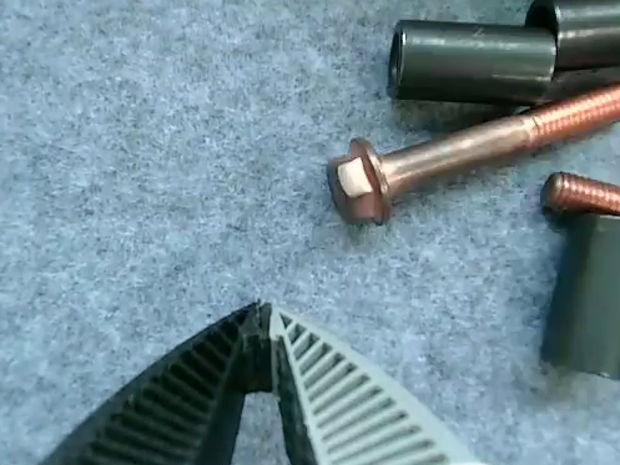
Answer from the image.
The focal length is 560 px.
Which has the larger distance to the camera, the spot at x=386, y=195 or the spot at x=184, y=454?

spot at x=386, y=195

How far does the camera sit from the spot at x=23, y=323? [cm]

12.8

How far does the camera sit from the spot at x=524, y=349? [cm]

13.2

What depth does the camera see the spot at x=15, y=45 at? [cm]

13.3

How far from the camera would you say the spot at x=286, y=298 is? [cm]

13.2

